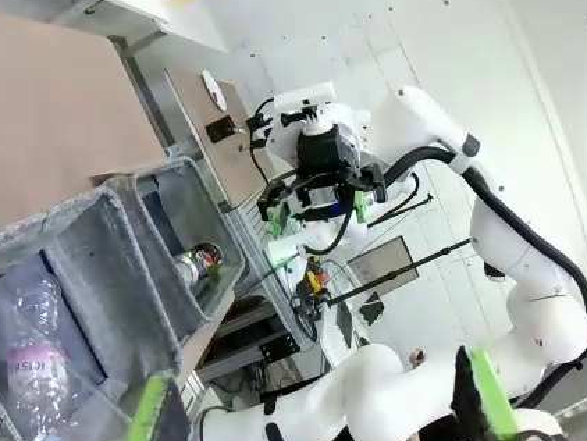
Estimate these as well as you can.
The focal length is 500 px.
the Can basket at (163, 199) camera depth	85.7 centimeters
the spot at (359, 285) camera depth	262.9 centimeters
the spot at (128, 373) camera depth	52.7 centimeters
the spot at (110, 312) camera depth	52.7 centimeters
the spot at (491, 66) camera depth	306.2 centimeters
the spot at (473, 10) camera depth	297.9 centimeters
